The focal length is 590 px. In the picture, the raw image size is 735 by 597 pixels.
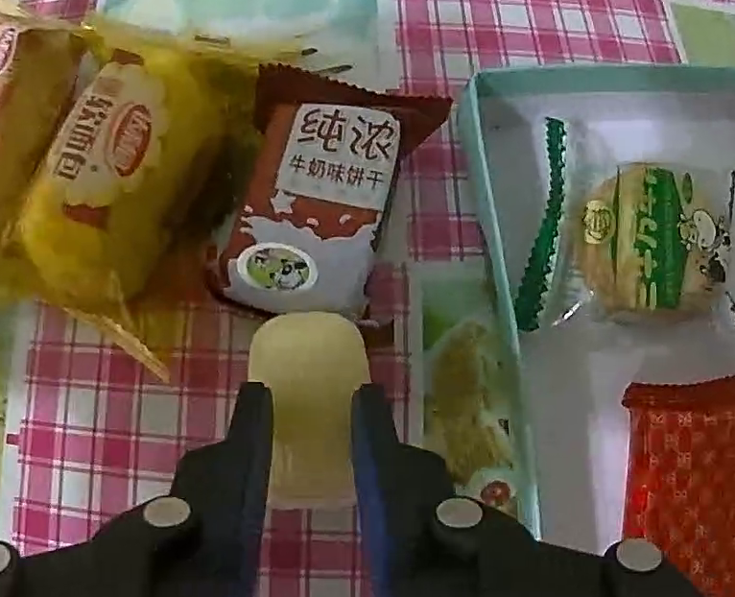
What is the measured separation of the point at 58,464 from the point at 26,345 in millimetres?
41

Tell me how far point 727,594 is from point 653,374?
7.8 cm

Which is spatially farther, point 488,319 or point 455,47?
point 455,47

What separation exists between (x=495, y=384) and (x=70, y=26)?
183 mm

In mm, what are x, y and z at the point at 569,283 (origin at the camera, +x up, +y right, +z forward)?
(4, 62, 174)

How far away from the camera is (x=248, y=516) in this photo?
0.08 metres

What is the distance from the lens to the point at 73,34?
0.17m

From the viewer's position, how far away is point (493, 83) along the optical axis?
0.17 m

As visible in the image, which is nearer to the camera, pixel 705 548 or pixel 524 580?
pixel 524 580

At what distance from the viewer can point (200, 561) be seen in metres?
0.07

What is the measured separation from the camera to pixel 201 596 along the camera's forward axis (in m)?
0.07

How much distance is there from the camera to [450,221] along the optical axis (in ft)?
0.61

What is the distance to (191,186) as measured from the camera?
165 millimetres

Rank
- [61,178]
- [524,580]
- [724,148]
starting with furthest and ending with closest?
[724,148] → [61,178] → [524,580]

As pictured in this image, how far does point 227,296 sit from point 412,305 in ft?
0.18

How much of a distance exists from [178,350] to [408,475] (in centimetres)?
10.4

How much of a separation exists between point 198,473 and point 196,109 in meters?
0.11

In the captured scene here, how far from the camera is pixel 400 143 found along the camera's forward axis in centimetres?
16.9

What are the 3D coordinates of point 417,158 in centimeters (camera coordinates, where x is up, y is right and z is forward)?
(4.6, 1.7, 19.1)

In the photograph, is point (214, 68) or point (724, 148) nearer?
point (214, 68)

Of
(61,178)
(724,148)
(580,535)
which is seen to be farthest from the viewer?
(724,148)

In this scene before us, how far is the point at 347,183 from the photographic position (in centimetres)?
16.2

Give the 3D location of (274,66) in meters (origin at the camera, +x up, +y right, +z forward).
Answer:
(0.070, -0.027, 0.168)
